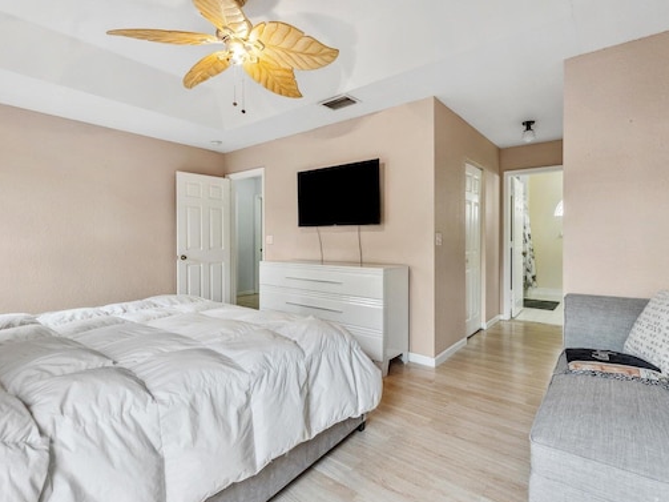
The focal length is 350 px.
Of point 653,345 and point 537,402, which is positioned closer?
point 653,345

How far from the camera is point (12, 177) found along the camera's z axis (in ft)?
10.6

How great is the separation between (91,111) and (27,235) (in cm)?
130

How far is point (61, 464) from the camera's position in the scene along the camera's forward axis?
3.14 ft

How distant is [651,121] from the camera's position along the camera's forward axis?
2106 mm

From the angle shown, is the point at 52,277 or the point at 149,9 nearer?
the point at 149,9

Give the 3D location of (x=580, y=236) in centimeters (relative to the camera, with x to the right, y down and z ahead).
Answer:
(168, -10, 237)

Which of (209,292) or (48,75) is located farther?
(209,292)

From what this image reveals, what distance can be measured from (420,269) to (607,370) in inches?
65.3

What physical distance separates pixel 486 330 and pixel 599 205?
2369mm

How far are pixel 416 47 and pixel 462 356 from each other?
2.72m

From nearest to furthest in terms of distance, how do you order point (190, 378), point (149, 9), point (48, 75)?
point (190, 378), point (149, 9), point (48, 75)

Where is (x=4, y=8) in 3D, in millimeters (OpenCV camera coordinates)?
(-2133, -1569, 2266)

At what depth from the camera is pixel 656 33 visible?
207 cm

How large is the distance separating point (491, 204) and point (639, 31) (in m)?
2.55

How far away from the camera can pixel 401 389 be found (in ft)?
8.81

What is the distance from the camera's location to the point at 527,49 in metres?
2.25

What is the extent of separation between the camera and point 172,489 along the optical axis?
3.67ft

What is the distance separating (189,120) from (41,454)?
3.38m

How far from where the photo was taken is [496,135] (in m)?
4.08

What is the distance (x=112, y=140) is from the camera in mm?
3848

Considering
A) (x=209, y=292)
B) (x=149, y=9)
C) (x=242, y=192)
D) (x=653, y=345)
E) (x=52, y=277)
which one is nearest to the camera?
(x=653, y=345)

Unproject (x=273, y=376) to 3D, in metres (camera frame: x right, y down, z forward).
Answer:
(-0.25, 0.51, 1.47)
